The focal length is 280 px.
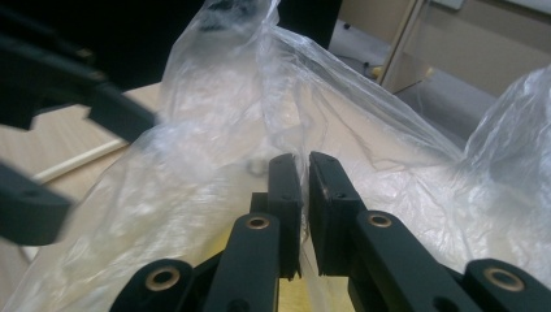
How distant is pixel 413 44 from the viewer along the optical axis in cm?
147.0

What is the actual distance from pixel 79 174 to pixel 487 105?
2.276 metres

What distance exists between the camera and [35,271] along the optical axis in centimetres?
22.4

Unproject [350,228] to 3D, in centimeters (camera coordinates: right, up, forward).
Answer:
(2.0, -1.9, 7.5)

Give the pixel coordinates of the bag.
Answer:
[215, 195]

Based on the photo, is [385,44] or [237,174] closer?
[237,174]

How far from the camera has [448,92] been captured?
1916mm

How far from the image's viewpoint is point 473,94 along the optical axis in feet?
6.370

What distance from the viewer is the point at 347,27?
2.508 m

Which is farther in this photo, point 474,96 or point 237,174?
point 474,96

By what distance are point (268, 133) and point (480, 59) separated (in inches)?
60.28

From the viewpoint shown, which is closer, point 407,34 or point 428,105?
point 407,34

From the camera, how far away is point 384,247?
2.38 inches

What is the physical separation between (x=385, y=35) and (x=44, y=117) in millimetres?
1662

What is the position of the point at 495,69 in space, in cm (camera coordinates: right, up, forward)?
(99.2, 38.9, 125.9)

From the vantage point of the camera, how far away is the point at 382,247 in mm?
60

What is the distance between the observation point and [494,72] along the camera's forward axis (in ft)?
4.163

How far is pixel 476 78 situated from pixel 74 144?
62.62 inches
